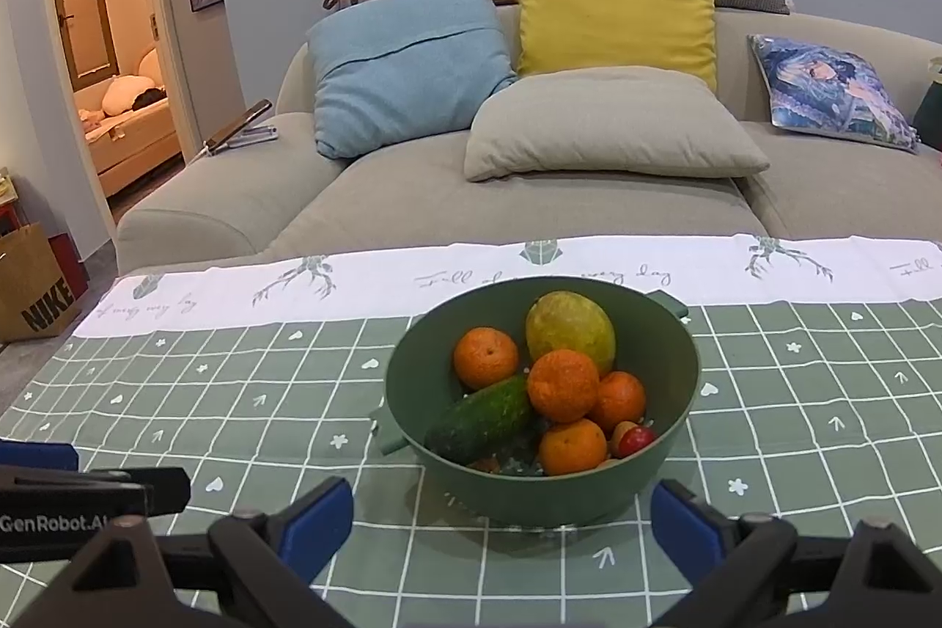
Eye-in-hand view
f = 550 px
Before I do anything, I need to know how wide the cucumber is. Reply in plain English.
I'd estimate 0.032 m.
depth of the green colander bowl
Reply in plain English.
Approximately 0.374 m.
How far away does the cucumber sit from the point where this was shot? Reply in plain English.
Roughly 0.321 m from the viewpoint.
